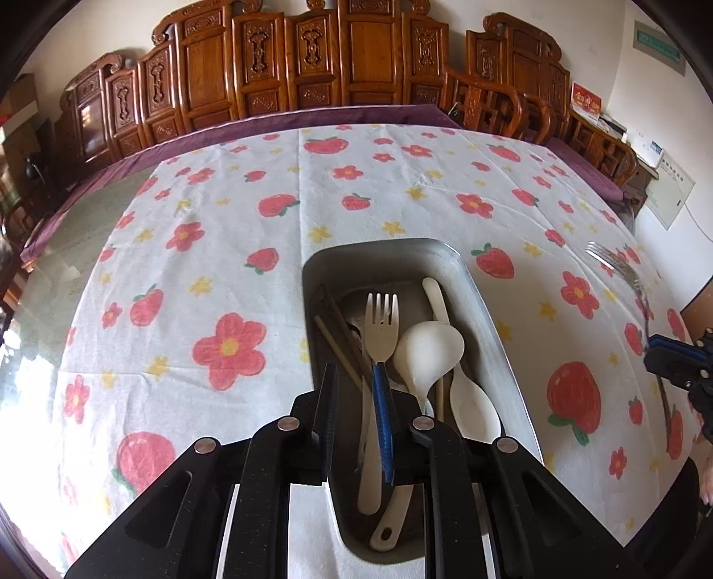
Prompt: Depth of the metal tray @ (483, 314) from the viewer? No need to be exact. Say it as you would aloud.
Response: seven inches

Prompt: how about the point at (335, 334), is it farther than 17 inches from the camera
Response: no

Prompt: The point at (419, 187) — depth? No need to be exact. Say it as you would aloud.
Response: fourteen inches

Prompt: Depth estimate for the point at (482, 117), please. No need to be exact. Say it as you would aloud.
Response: twenty-nine inches

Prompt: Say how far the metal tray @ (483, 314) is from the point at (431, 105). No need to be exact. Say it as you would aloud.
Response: forty-seven inches

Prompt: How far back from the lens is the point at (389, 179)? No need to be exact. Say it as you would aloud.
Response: fourteen inches

